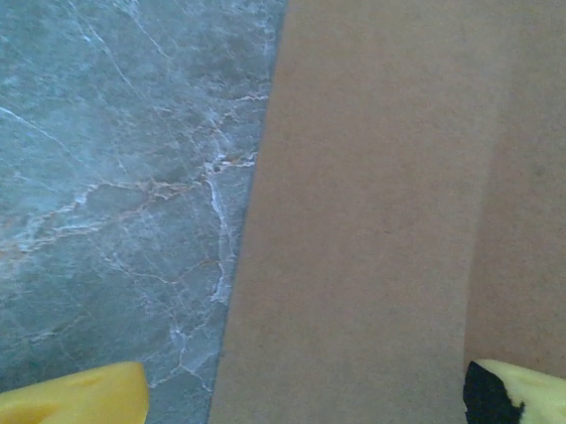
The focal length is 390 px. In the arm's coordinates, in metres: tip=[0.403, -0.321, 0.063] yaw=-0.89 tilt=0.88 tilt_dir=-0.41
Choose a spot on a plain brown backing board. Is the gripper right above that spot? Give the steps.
Plain brown backing board: at (341, 376)
Going straight down, the gripper lands at: (200, 337)
Offset right in the picture ≈ 0.037 m
Offset up in the picture ≈ -0.017 m
Picture right, in the arm's axes = (cos(yaw), sin(yaw)) = (cos(-0.89), sin(-0.89)) = (0.629, -0.777)
Picture up, in the arm's axes = (-sin(yaw), cos(yaw)) = (0.777, 0.629)
Move = offset right · picture right + offset up · picture up = 0.037 · (0.629, -0.777) + (-0.017) · (0.777, 0.629) = (0.010, -0.039) m
Goal = tip + move = (0.403, -0.321) + (0.010, -0.039) = (0.413, -0.360) m
Distance to move = √(0.010² + (-0.039)²) = 0.040 m
Lined up (within 0.02 m)? 0.040 ≥ 0.02, so no
